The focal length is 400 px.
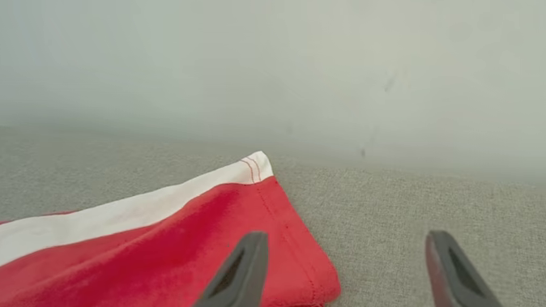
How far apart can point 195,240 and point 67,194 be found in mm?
136

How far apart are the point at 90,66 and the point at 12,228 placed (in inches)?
12.51

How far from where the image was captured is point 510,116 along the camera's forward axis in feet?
1.209

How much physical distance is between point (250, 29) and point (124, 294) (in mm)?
285

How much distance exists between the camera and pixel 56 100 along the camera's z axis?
615 mm

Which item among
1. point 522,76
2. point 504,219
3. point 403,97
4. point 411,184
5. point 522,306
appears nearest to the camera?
point 522,306

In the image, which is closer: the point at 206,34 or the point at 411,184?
the point at 411,184

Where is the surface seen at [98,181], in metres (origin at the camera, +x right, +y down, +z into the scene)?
(-0.136, 0.024, 0.351)

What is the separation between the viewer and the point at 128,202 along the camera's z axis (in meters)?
0.292

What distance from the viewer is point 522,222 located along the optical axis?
0.242 metres

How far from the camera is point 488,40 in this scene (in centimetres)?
33.4

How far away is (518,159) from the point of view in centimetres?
39.5

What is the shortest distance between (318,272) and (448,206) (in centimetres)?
11.2

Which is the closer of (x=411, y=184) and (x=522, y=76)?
(x=411, y=184)

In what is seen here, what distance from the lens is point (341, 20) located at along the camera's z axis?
380mm

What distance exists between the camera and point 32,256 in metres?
0.249

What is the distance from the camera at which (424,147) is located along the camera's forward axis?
0.434 meters

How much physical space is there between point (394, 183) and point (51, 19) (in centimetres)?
43.7

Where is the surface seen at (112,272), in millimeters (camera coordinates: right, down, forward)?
(-85, 65, 229)

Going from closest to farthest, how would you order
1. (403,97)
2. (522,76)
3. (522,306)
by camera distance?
(522,306), (522,76), (403,97)

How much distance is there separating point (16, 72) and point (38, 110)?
0.062m

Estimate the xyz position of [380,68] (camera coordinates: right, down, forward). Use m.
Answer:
(0.106, -0.084, 0.394)

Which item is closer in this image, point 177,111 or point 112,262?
point 112,262
